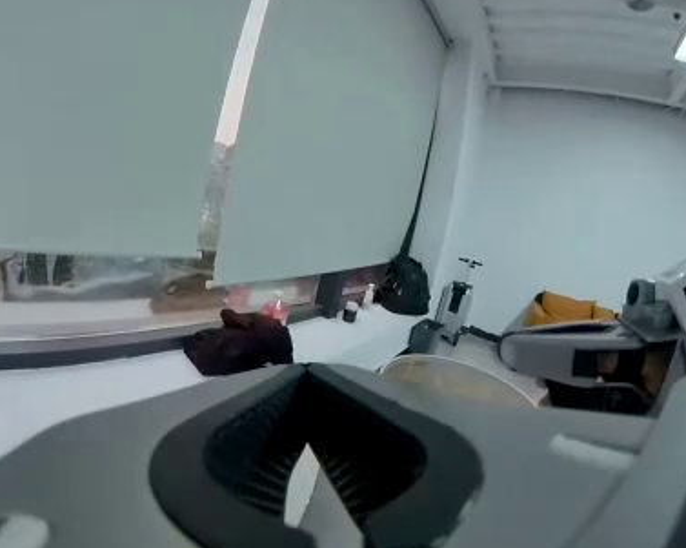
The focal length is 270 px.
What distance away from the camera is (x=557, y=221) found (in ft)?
7.758

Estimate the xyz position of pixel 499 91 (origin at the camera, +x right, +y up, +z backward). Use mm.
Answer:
(1777, 1892, -2441)

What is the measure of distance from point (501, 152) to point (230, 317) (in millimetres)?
2976

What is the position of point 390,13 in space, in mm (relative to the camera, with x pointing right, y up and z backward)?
(304, 1353, -1077)

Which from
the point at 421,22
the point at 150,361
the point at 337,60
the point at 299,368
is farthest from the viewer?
the point at 421,22

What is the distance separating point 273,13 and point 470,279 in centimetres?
282.2

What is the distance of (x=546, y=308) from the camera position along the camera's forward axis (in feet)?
7.656

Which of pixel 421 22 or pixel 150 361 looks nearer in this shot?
pixel 150 361

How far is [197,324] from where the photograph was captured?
0.901m

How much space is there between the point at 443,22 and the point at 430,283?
202.0 centimetres

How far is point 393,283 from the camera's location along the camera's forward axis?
75.06 inches

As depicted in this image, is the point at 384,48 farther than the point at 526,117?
No

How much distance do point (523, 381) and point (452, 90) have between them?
7.685 ft

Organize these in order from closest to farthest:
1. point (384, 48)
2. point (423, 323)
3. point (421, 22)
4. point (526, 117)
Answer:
point (384, 48) < point (421, 22) < point (423, 323) < point (526, 117)

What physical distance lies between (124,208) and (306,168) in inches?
24.72

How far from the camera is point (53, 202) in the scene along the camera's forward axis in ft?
1.216

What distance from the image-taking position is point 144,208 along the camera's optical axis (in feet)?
1.782

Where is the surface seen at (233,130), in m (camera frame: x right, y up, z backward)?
(-0.300, 0.399, -0.657)

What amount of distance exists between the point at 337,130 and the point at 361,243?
0.630m

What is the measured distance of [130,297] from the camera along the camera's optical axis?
0.692 m

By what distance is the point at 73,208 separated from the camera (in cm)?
40.9

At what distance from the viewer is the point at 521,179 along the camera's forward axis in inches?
97.77

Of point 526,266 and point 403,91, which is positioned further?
point 526,266
